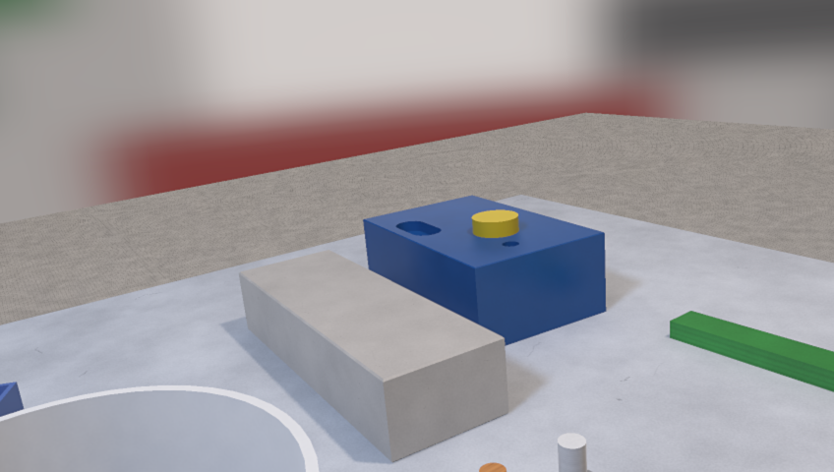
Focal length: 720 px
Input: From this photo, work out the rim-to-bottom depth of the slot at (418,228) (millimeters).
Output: 7 millimetres
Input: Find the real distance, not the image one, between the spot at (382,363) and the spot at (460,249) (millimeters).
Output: 118 millimetres
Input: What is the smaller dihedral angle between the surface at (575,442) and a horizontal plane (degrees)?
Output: 0°
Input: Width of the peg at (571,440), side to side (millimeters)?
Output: 7 millimetres
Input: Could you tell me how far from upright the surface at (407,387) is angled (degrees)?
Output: 0°
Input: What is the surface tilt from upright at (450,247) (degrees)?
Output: 90°
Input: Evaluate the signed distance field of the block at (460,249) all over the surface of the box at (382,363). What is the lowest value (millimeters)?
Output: 26 millimetres
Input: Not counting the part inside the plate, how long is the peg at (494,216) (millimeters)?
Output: 9 millimetres
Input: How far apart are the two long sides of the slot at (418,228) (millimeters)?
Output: 18 millimetres
